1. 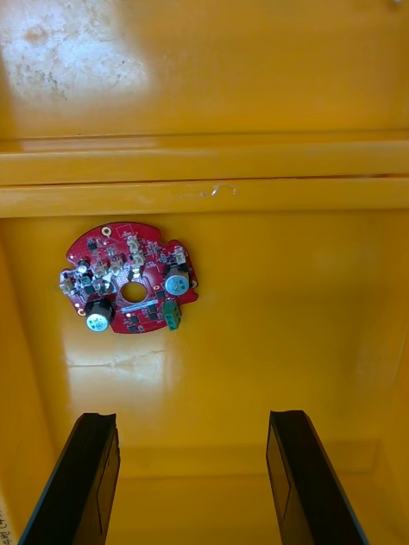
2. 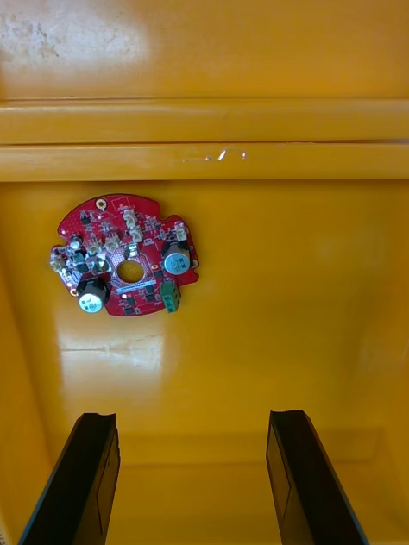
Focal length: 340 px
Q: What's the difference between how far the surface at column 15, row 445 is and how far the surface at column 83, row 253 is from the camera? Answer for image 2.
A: About 39mm.
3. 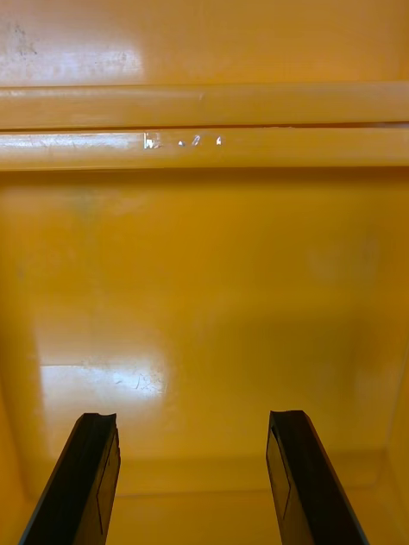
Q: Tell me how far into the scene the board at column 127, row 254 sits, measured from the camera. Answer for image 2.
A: About 216mm.
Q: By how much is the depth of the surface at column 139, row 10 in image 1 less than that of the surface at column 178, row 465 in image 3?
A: 95mm.
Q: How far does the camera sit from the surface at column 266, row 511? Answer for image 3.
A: About 279mm.
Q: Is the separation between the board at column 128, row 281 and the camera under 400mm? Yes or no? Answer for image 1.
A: Yes.
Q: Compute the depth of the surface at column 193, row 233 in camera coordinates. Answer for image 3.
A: About 213mm.
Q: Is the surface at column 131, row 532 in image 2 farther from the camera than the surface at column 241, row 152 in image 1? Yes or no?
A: Yes.
